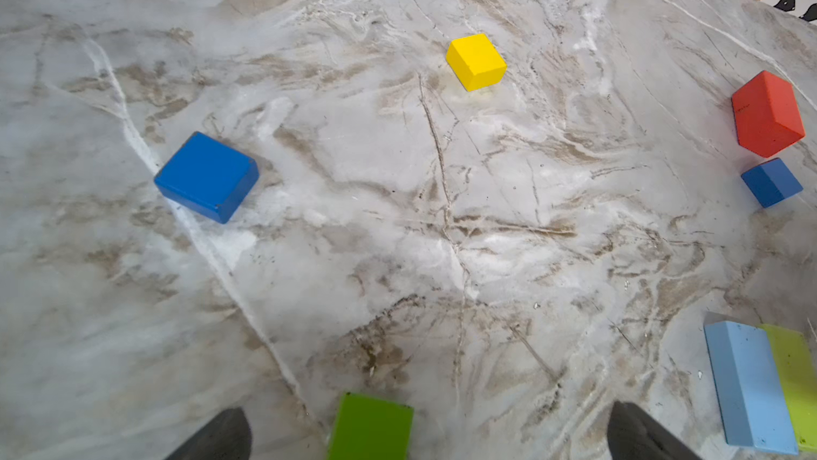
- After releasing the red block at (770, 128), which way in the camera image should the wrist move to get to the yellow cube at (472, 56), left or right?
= left
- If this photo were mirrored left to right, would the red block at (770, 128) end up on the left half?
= yes
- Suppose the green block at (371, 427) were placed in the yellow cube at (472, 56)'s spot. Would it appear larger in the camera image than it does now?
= no
